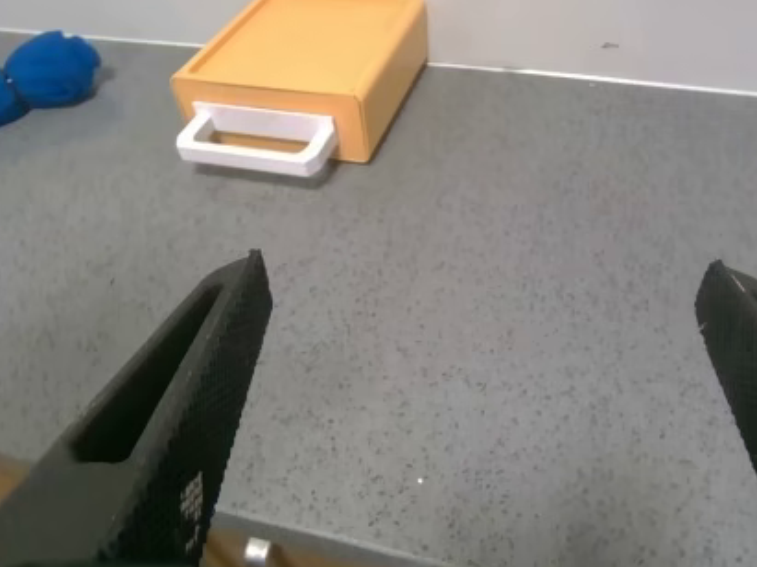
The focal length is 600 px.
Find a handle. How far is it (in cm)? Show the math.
Pixel: (297, 126)
Edge pixels: (182, 131), (334, 148)
Apparent span = √((334 − 182)² + (148 − 131)²) = 153 px
Actual span ≈ 15.2 cm
Distance from the camera = focal length × actual span ÷ apparent span = 600 × 15.2 ÷ 153 = 59.6 cm
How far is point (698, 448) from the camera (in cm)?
38.0
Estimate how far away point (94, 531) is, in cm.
6.6
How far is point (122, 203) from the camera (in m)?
0.576
